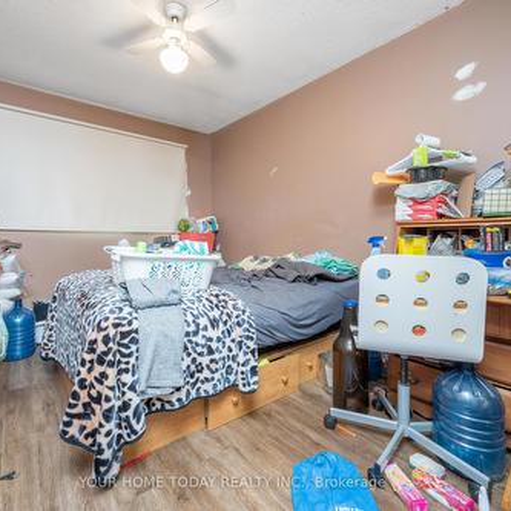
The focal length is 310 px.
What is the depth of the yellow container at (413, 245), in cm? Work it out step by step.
Edges: (397, 244), (428, 245)
Actual span: about 18.5 cm
Span in the image = sqrt((428 - 397)^2 + (245 - 244)^2) = 31 px
Distance = focal length * actual span / span in the image = 310 * 18.5 / 31 = 185.0 cm
